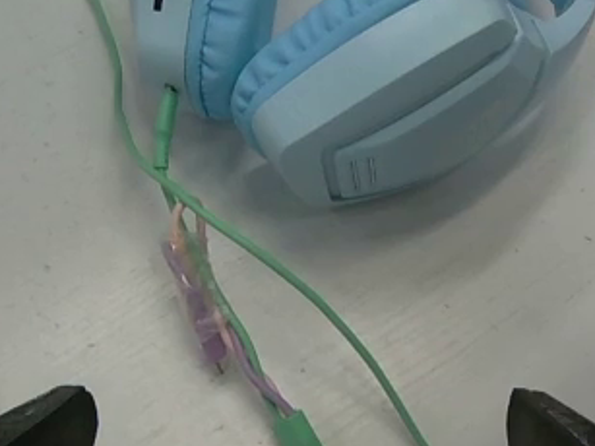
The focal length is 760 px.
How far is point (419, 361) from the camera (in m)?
0.303
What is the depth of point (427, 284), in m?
0.316
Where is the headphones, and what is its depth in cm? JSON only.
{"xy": [409, 70], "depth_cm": 24.9}
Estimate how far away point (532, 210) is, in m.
0.333
